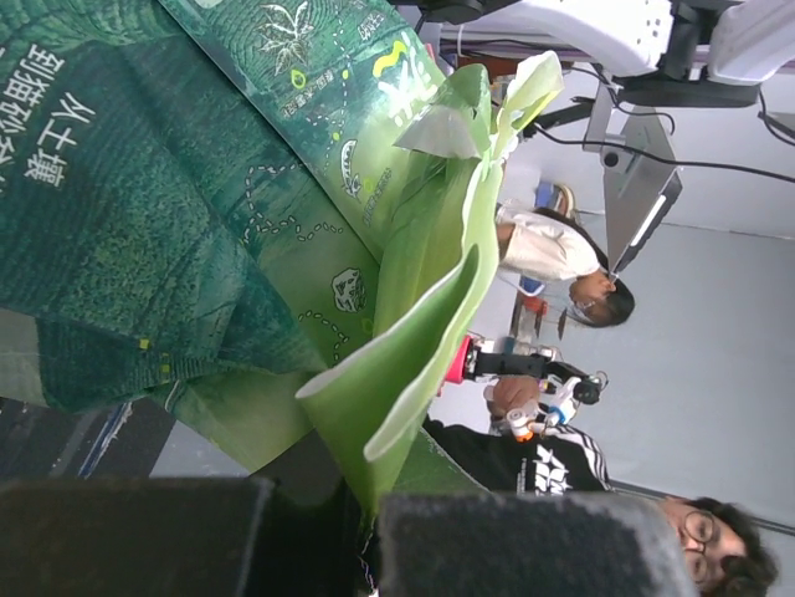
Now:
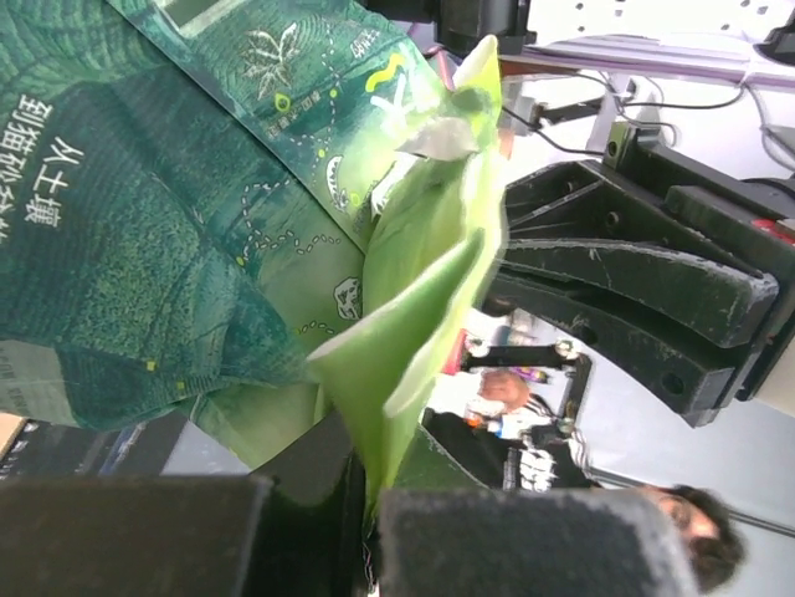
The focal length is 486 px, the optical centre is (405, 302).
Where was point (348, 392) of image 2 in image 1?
moved
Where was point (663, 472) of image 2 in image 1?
[677, 479]
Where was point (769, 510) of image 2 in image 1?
[790, 515]
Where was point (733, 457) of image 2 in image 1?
[748, 461]
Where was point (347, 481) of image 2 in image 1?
on the gripper
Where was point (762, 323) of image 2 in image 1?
out of view
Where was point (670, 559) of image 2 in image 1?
on the gripper
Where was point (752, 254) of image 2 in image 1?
out of view
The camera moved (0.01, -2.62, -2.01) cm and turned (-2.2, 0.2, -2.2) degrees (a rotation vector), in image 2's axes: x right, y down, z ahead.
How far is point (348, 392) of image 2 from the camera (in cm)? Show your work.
In image 1: it moved, so can't triangulate
Depth by eye ≈ 6.9 cm
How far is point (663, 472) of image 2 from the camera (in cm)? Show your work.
In image 1: (677, 479)
Lens distortion: small
Without the rotation = (677, 479) rotated by (2.2, -0.2, 2.2) degrees = (665, 468)
Parallax in y = 468 − 472 = -4 px, too small to triangulate
Depth by eye ≈ 251.9 cm
